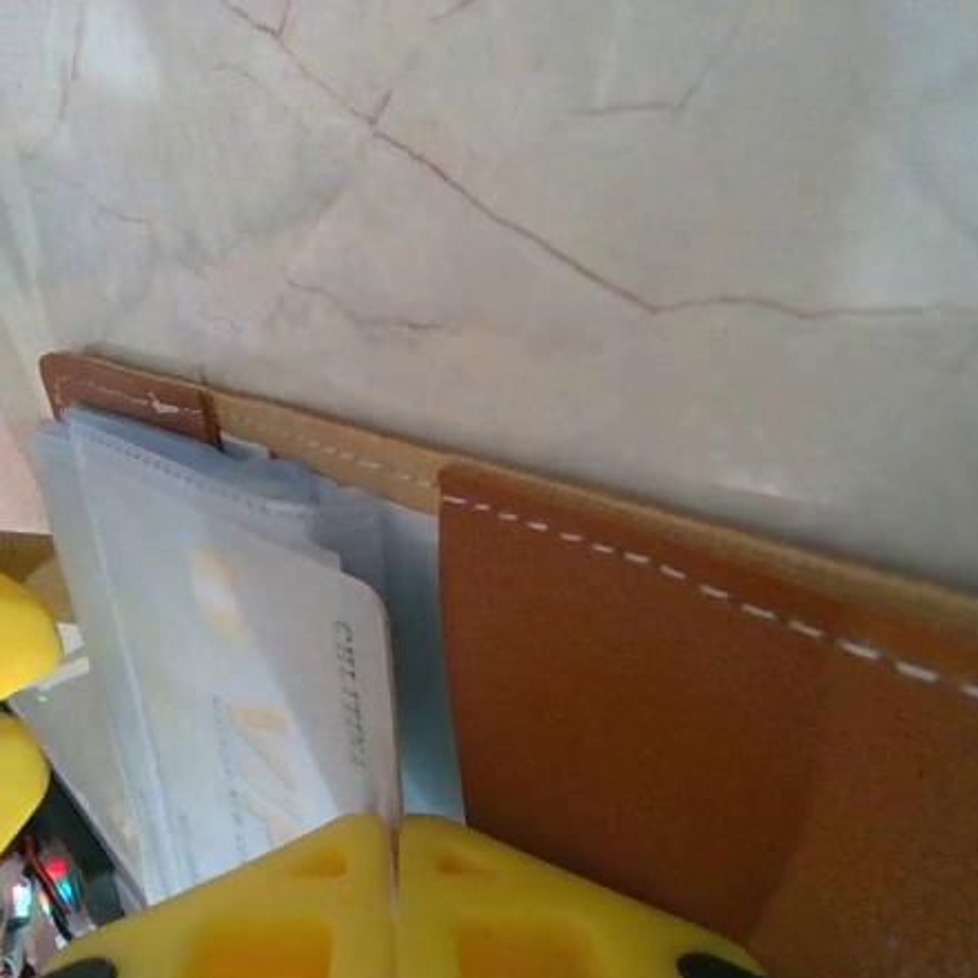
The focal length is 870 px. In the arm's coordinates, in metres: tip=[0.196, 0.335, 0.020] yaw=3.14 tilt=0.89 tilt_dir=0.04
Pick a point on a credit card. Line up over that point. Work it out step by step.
Credit card: at (269, 732)
Spot straight below the gripper: (447, 828)
Offset right in the picture ≈ -0.023 m
Offset up in the picture ≈ 0.003 m
Picture right, in the arm's axes = (cos(yaw), sin(yaw)) = (cos(3.14), sin(3.14)) = (-1.000, 0.002)
Picture up, in the arm's axes = (-sin(yaw), cos(yaw)) = (-0.002, -1.000)
Move = offset right · picture right + offset up · picture up = -0.023 · (-1.000, 0.002) + 0.003 · (-0.002, -1.000) = (0.023, -0.003) m
Goal = tip + move = (0.196, 0.335) + (0.023, -0.003) = (0.219, 0.332) m
Length of the move = √(0.023² + (-0.003)²) = 0.023 m
Lined up already (within 0.02 m)? 0.023 ≥ 0.02, so no
